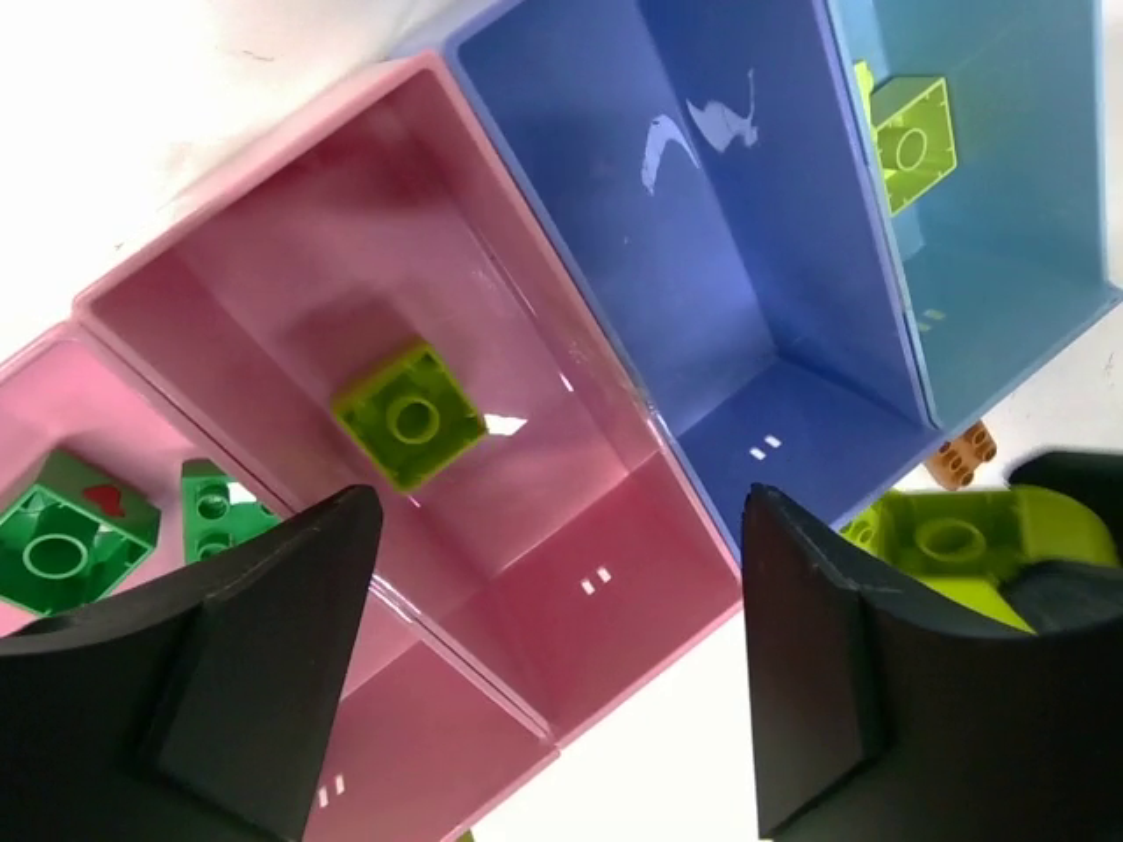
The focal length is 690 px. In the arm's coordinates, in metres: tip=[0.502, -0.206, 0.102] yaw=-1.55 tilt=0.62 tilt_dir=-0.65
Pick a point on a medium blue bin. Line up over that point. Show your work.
Medium blue bin: pixel (702, 265)
Where the gripper would land: (459, 410)
Gap right in the image ≈ 0.093 m
Gap up in the image ≈ 0.031 m
Image right, in the arm's axes = (cos(yaw), sin(yaw)) = (cos(-1.55), sin(-1.55)) = (0.021, -1.000)
Image up, in the arm's axes = (-sin(yaw), cos(yaw)) = (1.000, 0.021)
Move = gap right × image right + gap up × image up = 0.093 × (0.021, -1.000) + 0.031 × (1.000, 0.021) = (0.033, -0.092) m
New position = tip + move = (0.502, -0.206) + (0.033, -0.092) = (0.535, -0.298) m
Distance to move = √(0.033² + (-0.092)²) = 0.098 m
Lined up already (within 0.02 m)? 0.098 ≥ 0.02, so no
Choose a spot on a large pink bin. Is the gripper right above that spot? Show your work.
Large pink bin: pixel (27, 395)
Where the gripper would land: (459, 410)
Gap right in the image ≈ -0.106 m
Gap up in the image ≈ 0.013 m
Image right, in the arm's axes = (cos(yaw), sin(yaw)) = (cos(-1.55), sin(-1.55)) = (0.021, -1.000)
Image up, in the arm's axes = (-sin(yaw), cos(yaw)) = (1.000, 0.021)
Move = gap right × image right + gap up × image up = -0.106 × (0.021, -1.000) + 0.013 × (1.000, 0.021) = (0.011, 0.106) m
New position = tip + move = (0.502, -0.206) + (0.011, 0.106) = (0.513, -0.100) m
Distance to move = √(0.011² + 0.106²) = 0.107 m
Lined up (within 0.02 m)? 0.107 ≥ 0.02, so no
